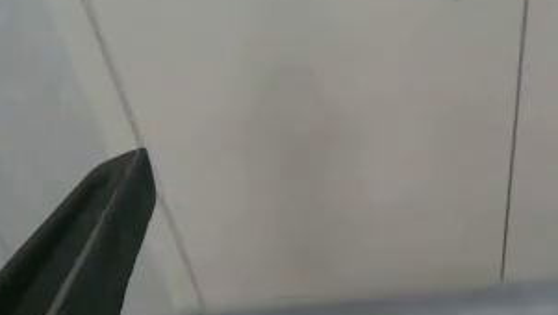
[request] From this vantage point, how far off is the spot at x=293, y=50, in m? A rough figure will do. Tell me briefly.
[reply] The spot at x=293, y=50 appears at a camera distance of 0.59 m.
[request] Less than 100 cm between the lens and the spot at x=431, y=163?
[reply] Yes.
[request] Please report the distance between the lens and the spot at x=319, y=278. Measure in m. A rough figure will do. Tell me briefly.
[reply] Seen from the camera, the spot at x=319, y=278 lies at a depth of 0.76 m.
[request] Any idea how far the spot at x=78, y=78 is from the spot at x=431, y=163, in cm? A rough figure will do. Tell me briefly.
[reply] Taking depth into account, the spot at x=78, y=78 and the spot at x=431, y=163 are 38 cm apart.
